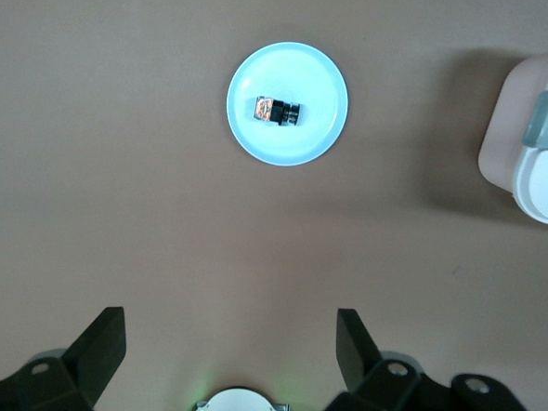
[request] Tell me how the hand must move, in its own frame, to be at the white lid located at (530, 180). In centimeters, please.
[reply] right by 34.4 cm, then up by 5.2 cm, then forward by 27.2 cm
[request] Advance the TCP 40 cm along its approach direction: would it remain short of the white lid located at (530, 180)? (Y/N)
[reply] N
